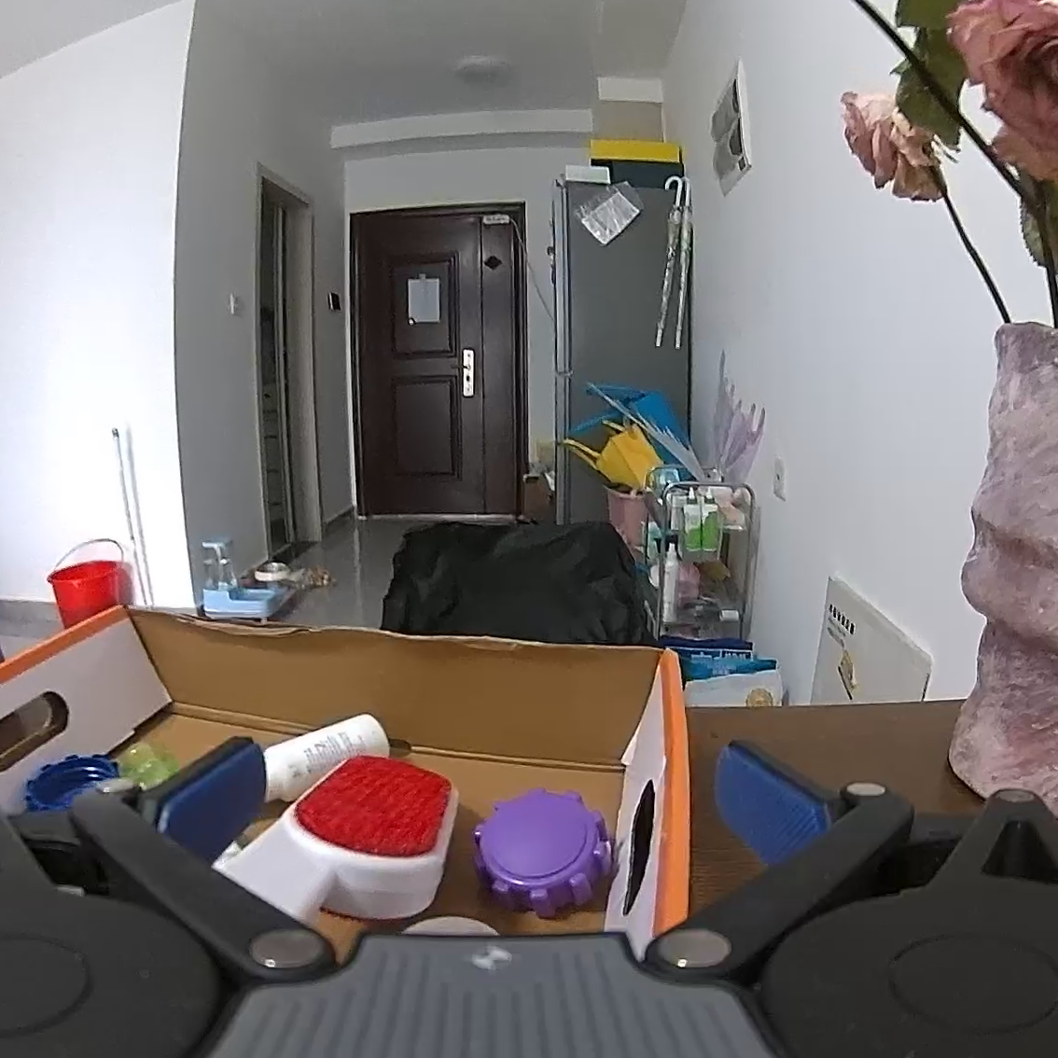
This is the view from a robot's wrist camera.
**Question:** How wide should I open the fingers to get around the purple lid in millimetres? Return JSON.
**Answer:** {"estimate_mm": 53}

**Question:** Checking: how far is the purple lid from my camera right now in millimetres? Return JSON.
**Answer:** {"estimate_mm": 253}

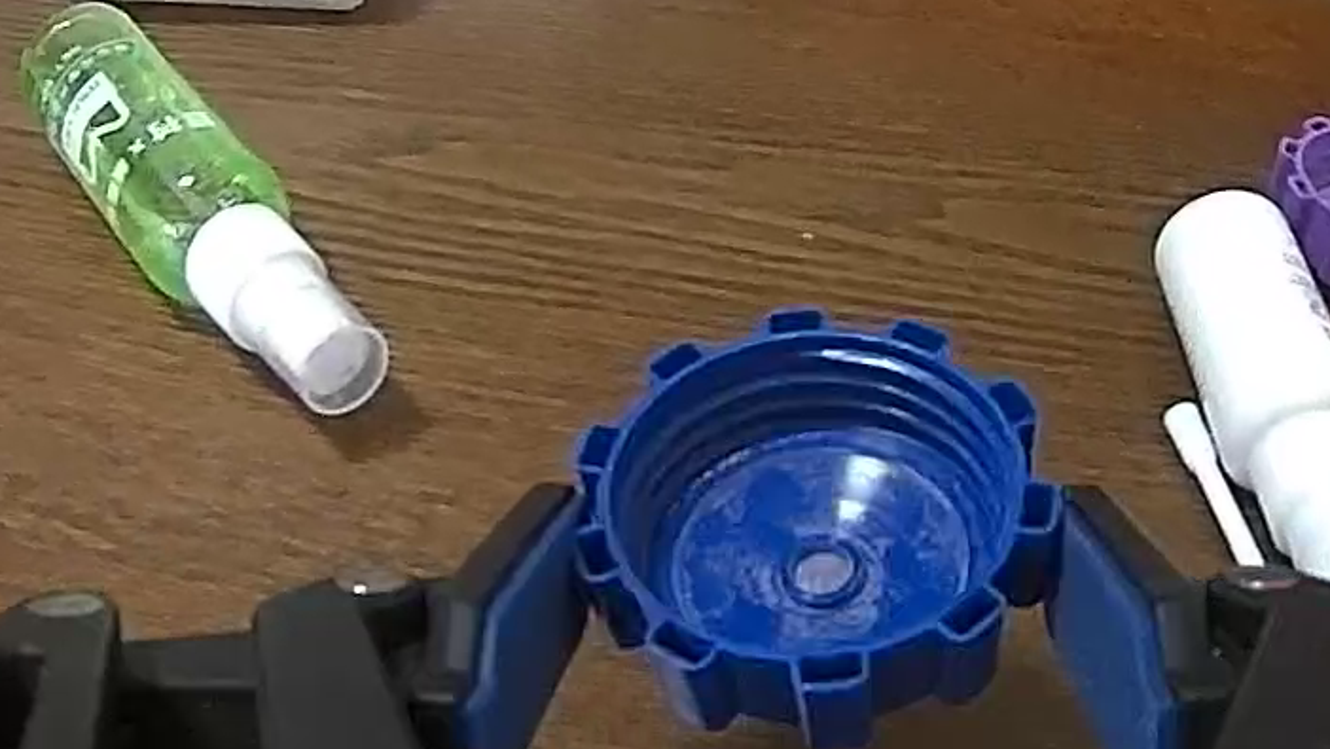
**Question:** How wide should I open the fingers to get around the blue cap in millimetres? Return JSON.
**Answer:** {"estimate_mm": 48}

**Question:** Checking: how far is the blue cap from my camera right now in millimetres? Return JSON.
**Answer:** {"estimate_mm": 155}

